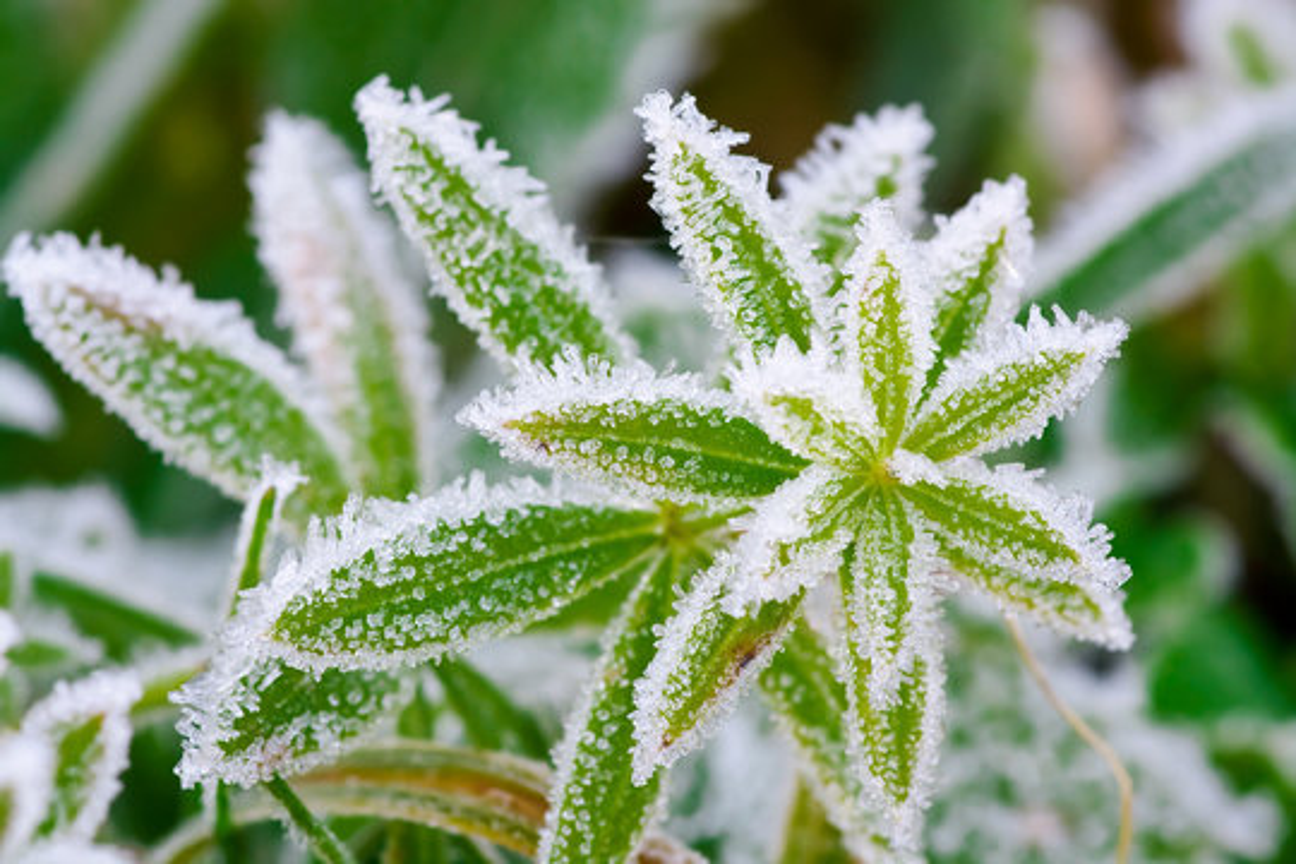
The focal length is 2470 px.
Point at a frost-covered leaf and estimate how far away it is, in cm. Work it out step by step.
Pixel: (442, 572)
Endpoints: (241, 625), (658, 519)
Apparent span = sqrt((658 - 241)^2 + (625 - 519)^2) = 430 px
True span: about 1.6 cm
Depth = focal length * true span / apparent span = 2470 * 1.6 / 430 = 9.2 cm
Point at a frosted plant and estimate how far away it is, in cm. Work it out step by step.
Pixel: (846, 447)
Endpoints: (687, 102), (910, 843)
Apparent span = sqrt((910 - 687)^2 + (843 - 102)^2) = 774 px
True span: about 2.8 cm
Depth = focal length * true span / apparent span = 2470 * 2.8 / 774 = 8.9 cm
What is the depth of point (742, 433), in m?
0.093
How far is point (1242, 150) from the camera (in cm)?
13.8
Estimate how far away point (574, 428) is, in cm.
9.0
